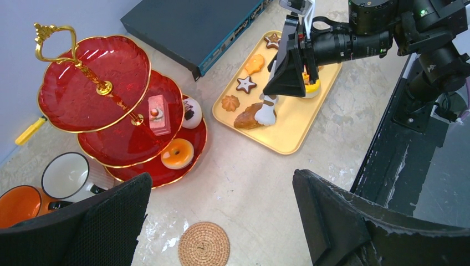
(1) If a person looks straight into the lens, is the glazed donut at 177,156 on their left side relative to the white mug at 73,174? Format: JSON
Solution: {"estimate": "yes"}
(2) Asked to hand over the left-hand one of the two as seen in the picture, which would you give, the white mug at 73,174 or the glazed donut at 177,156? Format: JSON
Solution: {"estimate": "the white mug"}
